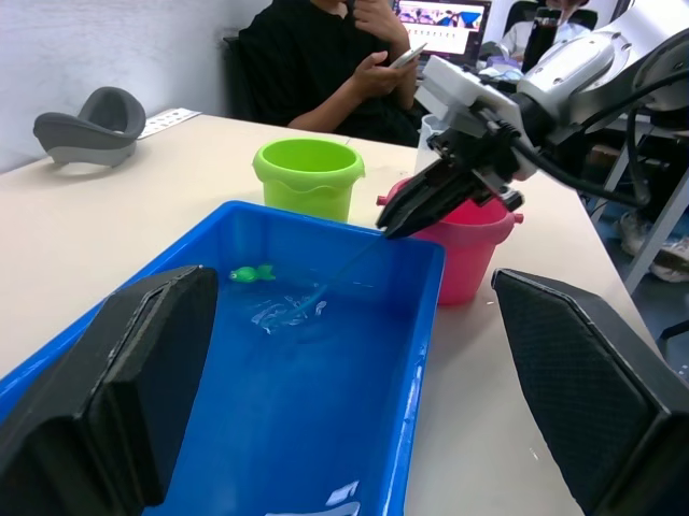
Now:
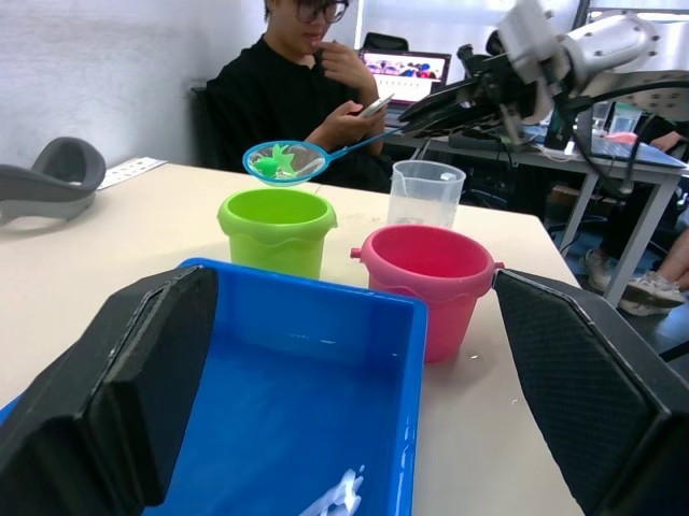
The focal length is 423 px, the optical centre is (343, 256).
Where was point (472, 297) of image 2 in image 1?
[490, 244]
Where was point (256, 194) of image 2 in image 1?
[289, 143]
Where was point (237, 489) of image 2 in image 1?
[270, 398]
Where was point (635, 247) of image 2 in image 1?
[671, 213]
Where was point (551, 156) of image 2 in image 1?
hidden
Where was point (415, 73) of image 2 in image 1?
[451, 22]
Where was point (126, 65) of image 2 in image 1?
[161, 13]
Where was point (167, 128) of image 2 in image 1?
[201, 79]
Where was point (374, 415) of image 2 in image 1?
[391, 346]
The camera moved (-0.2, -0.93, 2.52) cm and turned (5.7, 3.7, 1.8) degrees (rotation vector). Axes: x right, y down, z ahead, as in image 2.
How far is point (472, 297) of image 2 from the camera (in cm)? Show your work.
In image 1: (490, 244)
Lens distortion: small
With the camera's turn undone = (490, 244) rotated by (-5.7, -3.7, -1.8) degrees = (460, 282)
Disparity in y = 282 − 297 = -15 px
Pixels from centre = 282 − 256 = 26 px
Depth = (focal length × move down − pixels from centre × move ahead) ÷ disparity = (423 × (-0.93) − 26 × 2.52) ÷ (-15) = (-393.39 − 65.52) ÷ (-15) = -458.91 ÷ (-15) = 30.6 cm
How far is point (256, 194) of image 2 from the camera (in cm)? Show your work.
In image 1: (289, 143)
Lens distortion: small
With the camera's turn undone = (289, 143) rotated by (-5.7, -3.7, -1.8) degrees = (260, 188)
Disparity in y = 188 − 194 = -6 px, too small to triangulate
Estimated depth ≈ 42.5 cm
